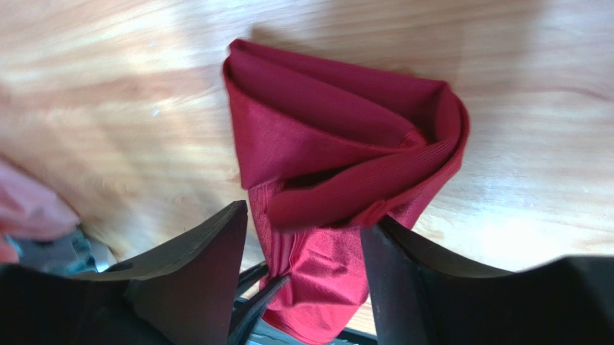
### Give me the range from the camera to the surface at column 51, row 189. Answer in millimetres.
About 333 millimetres.

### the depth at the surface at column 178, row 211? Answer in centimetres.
Estimated at 25.3 centimetres.

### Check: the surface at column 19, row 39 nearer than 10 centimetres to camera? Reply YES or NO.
NO

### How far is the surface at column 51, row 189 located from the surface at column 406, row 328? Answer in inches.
Looks like 15.5 inches.

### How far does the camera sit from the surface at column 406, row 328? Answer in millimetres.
81 millimetres from the camera.

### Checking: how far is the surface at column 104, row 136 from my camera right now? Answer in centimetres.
It's 21.0 centimetres away.

